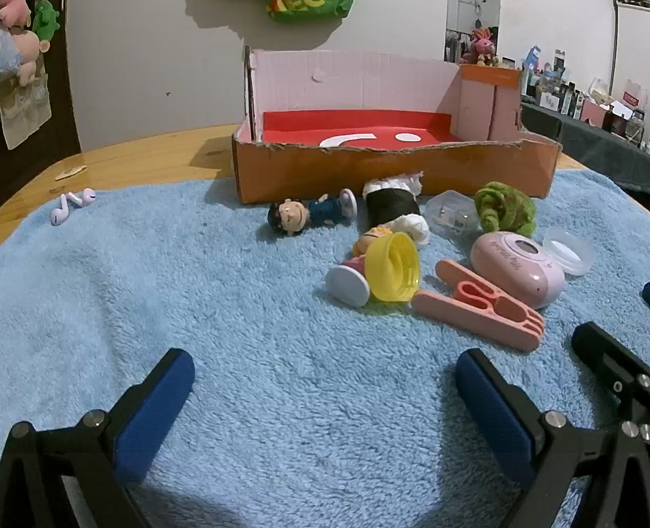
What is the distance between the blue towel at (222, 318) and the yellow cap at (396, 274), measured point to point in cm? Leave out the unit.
7.8
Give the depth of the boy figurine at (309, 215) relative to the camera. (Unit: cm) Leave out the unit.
18.4
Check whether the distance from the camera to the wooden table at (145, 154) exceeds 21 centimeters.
yes
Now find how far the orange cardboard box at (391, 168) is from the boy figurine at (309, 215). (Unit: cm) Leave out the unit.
6.4
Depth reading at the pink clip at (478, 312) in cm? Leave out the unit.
11.8
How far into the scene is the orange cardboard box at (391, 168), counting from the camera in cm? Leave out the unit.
19.8
